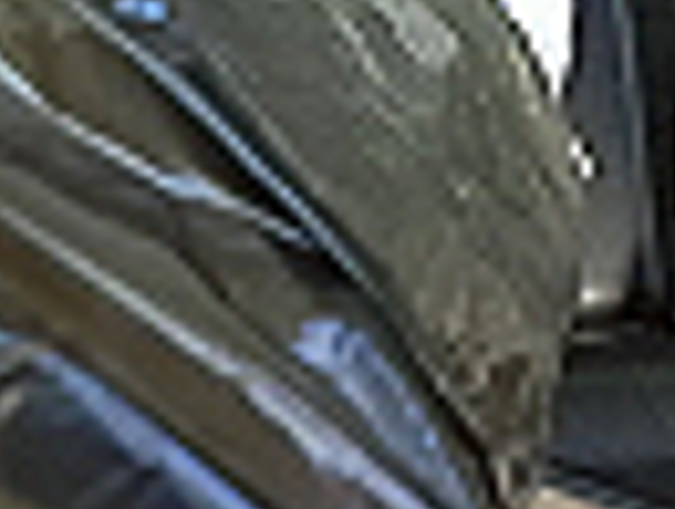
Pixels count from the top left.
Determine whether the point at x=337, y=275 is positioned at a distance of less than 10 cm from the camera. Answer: no
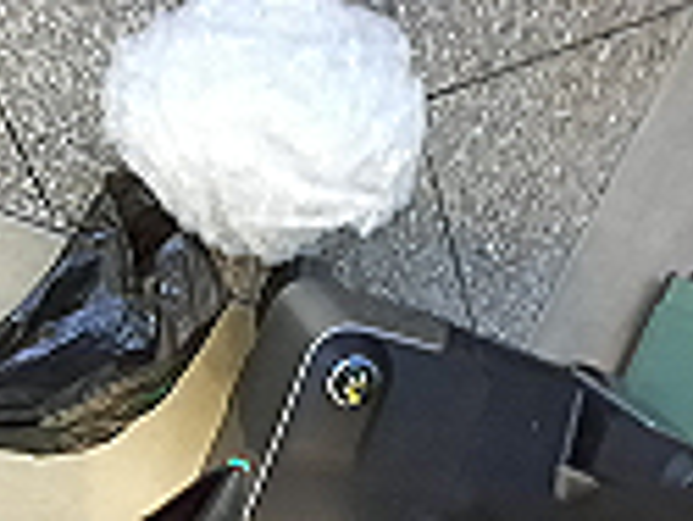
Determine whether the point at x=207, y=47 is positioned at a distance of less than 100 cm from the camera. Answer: yes
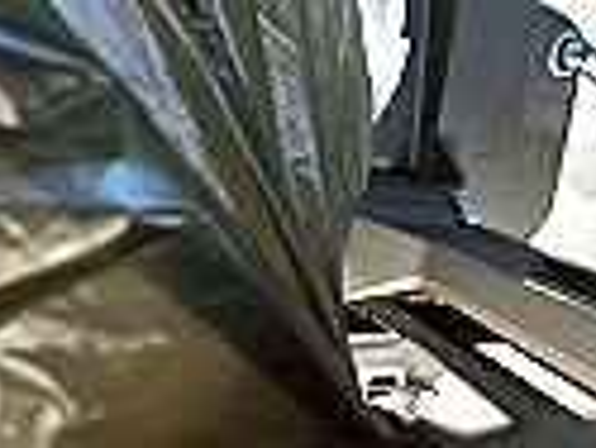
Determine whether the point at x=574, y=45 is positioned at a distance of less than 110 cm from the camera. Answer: yes
